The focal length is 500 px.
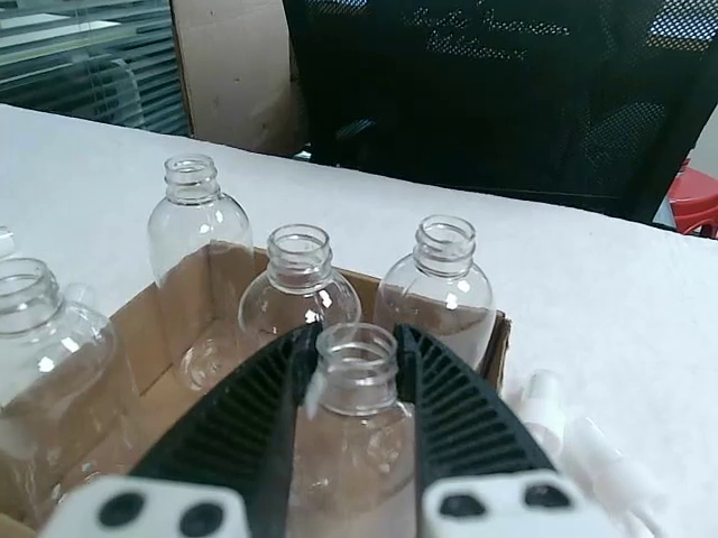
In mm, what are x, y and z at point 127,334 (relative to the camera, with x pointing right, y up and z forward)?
(-109, -29, 229)

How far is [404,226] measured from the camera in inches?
15.26

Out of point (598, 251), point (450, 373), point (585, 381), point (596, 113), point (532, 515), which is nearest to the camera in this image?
point (532, 515)

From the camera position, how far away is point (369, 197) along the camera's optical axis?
0.423 metres

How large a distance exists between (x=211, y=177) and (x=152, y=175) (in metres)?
0.248

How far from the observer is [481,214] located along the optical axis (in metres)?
0.411

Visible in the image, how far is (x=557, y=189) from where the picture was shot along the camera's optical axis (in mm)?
594

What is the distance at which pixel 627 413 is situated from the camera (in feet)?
0.825

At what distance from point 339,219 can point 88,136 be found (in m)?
0.269

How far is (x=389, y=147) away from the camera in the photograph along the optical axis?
24.33 inches

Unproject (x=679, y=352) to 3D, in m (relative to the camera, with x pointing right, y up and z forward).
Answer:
(0.178, -0.048, 0.292)

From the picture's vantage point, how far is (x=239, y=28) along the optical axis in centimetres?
125.7

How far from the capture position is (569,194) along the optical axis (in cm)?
59.1

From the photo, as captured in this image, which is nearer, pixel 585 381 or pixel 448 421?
pixel 448 421

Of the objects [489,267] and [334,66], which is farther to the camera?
[334,66]

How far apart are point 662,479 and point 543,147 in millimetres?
417

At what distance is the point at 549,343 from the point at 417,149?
371mm
